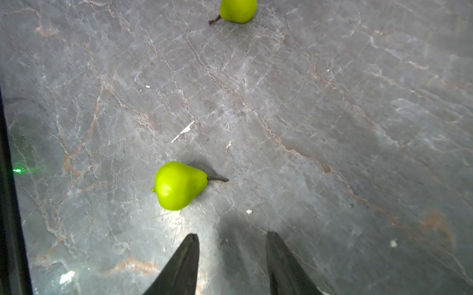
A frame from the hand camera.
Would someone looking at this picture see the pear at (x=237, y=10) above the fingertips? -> yes
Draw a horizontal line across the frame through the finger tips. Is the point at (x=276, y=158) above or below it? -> above
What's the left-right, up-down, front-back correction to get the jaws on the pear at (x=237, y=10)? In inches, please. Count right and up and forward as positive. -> (+0.3, +4.8, +4.7)
